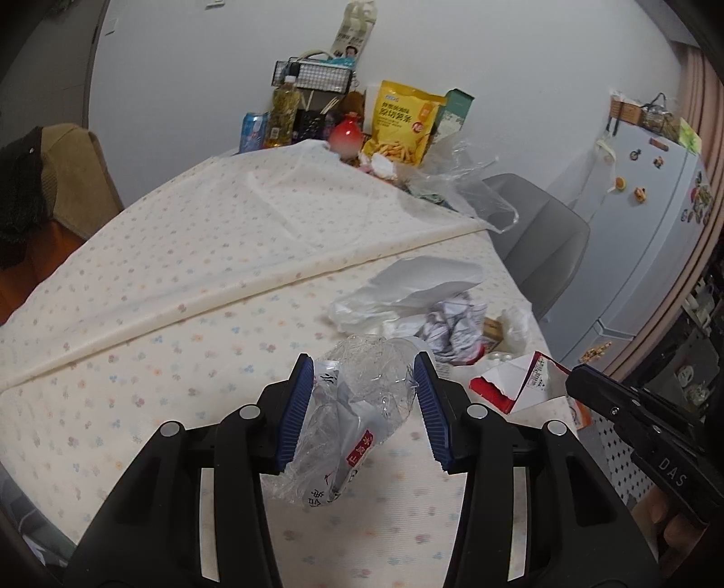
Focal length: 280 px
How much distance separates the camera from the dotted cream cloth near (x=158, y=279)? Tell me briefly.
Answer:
It's about 0.237 m away.
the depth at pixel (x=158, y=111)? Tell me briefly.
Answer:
About 0.797 m.
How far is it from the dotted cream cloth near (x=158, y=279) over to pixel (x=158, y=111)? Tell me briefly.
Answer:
Close to 1.194 m.
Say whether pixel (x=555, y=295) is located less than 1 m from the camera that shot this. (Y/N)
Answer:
Y
